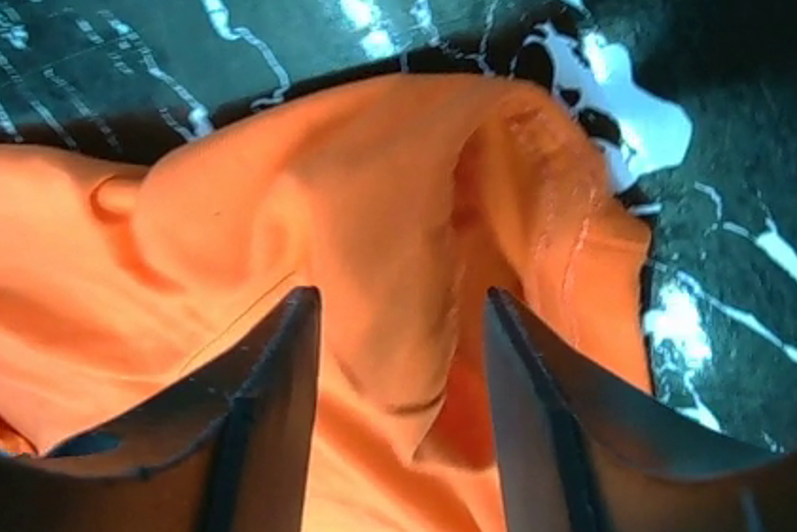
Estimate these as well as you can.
Q: the orange cloth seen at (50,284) less than 9.4 centimetres from the end effector fingertips
Reply YES or NO.
A: NO
